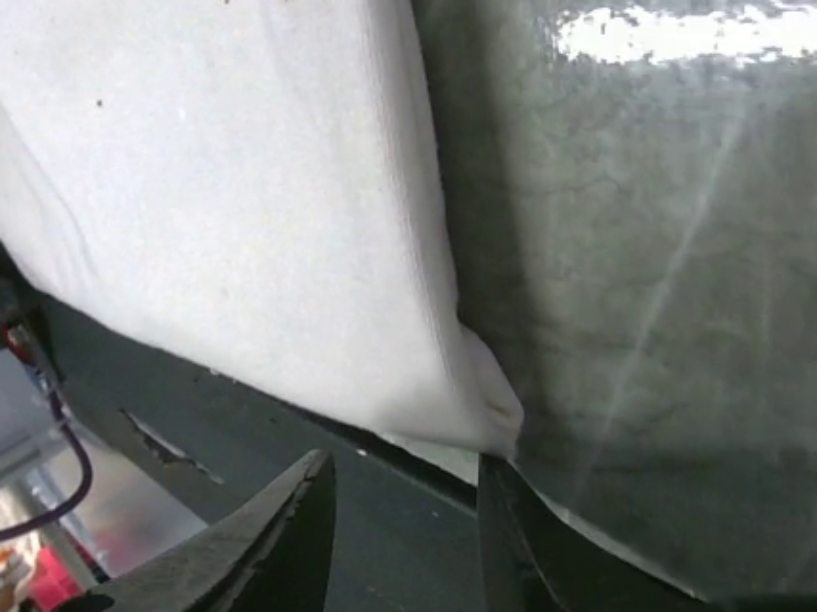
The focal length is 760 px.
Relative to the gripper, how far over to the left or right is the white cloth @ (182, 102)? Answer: Probably 44 mm to the left.
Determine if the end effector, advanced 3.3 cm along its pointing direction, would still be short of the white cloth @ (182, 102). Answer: Yes.
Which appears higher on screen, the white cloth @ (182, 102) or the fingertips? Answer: In the picture, the white cloth @ (182, 102) appears higher than the fingertips.
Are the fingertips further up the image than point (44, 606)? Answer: Yes.
